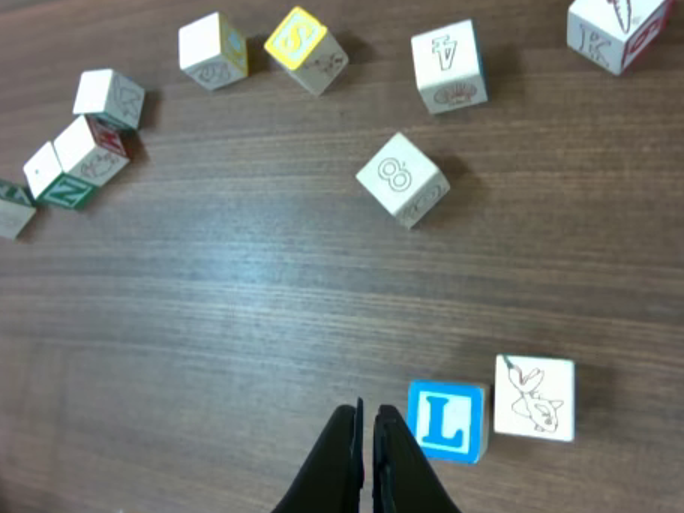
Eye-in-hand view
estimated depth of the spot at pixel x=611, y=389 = 201 mm
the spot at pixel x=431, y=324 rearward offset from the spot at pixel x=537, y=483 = 32 mm
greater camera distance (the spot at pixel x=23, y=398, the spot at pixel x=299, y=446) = The spot at pixel x=23, y=398
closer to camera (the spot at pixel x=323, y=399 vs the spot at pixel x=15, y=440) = The spot at pixel x=323, y=399
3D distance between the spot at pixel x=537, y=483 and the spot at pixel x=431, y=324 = 83 mm
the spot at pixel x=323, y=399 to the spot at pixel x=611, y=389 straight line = 136 mm
